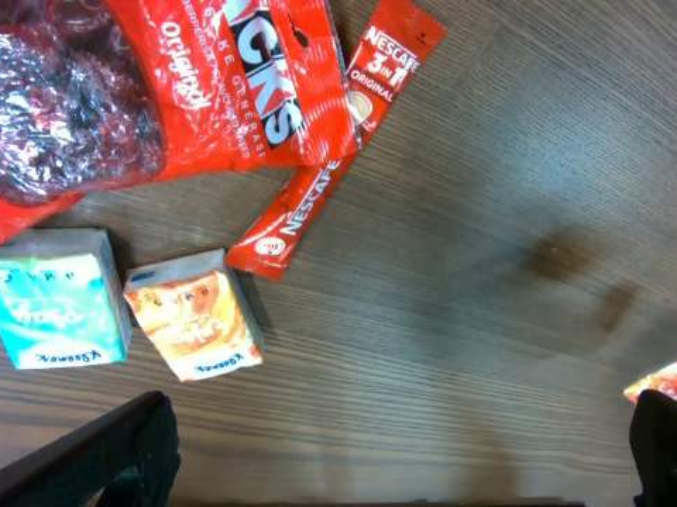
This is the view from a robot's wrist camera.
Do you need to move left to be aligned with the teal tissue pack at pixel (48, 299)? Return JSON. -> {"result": true}
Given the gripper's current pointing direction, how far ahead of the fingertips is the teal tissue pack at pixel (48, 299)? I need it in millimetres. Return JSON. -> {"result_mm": 108}
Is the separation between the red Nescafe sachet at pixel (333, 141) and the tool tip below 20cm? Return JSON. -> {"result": true}
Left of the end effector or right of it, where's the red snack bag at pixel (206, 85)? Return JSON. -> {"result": "left"}
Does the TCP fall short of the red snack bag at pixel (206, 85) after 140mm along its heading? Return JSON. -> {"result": false}
